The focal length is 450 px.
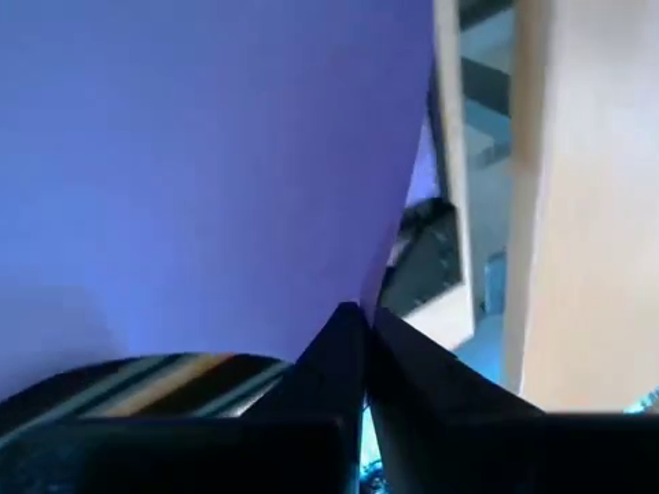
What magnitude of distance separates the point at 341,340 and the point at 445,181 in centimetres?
14.8

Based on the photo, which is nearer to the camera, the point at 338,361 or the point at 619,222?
the point at 338,361

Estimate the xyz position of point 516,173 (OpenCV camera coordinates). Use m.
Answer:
(0.107, -0.042, 0.257)

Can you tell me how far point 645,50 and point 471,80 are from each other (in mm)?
101

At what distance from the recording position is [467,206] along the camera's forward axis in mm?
262

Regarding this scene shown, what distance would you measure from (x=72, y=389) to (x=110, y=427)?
0.652 feet

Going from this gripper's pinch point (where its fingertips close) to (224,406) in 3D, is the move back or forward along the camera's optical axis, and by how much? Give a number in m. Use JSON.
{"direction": "forward", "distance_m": 0.138}

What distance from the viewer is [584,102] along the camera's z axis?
227mm

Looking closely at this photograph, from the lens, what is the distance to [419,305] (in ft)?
0.840

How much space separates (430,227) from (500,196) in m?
0.077

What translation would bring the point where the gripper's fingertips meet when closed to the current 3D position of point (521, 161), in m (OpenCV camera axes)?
(0.097, -0.066, 0.139)

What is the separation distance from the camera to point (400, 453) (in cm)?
7.4

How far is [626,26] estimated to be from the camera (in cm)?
21.3

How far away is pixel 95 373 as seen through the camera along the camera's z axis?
203 mm

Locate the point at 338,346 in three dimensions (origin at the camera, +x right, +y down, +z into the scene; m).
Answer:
(0.002, 0.017, 0.079)

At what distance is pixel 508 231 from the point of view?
0.971 feet

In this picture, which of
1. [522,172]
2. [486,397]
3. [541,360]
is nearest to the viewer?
[486,397]

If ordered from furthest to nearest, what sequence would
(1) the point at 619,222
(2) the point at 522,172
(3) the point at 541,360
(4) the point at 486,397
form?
(3) the point at 541,360, (1) the point at 619,222, (2) the point at 522,172, (4) the point at 486,397

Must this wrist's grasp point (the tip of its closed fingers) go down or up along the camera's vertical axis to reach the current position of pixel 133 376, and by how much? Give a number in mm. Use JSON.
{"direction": "down", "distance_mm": 43}

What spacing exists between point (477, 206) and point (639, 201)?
0.134 m

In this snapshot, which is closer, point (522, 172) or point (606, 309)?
point (522, 172)

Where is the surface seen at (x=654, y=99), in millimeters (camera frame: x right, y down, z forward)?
(185, -84, 255)

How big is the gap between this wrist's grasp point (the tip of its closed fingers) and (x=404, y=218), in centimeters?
11.6

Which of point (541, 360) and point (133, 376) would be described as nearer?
point (133, 376)

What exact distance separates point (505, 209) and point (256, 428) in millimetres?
276

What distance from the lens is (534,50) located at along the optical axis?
0.659ft

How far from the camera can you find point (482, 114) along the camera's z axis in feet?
0.740
